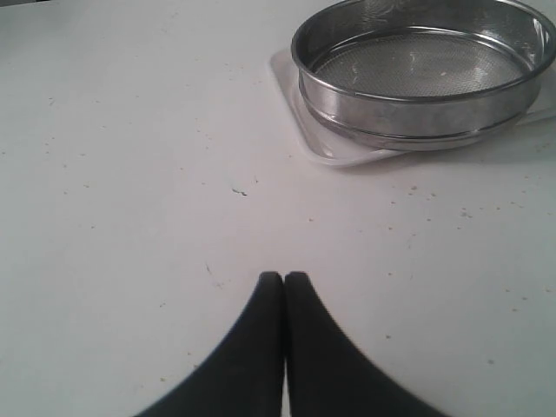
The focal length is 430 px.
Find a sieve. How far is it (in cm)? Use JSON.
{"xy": [400, 74], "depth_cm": 40.6}
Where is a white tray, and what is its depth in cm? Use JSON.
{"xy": [323, 147], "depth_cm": 35.2}
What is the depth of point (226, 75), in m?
0.457
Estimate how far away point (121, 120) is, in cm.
41.5
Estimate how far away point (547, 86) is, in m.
0.370
